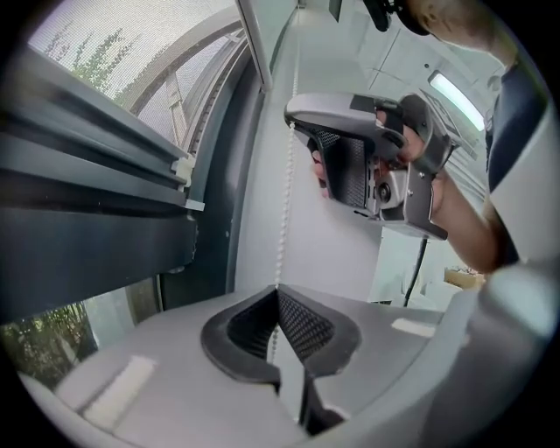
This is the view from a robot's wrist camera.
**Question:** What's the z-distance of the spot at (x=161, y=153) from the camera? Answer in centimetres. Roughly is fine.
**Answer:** About 9 centimetres.

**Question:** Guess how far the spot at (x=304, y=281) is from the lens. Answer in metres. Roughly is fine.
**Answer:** About 0.20 metres.

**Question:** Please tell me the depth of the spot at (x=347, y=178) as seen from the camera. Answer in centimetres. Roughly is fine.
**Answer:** About 12 centimetres.

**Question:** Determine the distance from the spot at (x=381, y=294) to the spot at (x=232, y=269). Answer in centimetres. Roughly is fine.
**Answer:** About 271 centimetres.

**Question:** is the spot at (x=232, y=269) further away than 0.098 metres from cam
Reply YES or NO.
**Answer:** YES.

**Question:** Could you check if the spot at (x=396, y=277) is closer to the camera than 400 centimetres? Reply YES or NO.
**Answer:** YES.

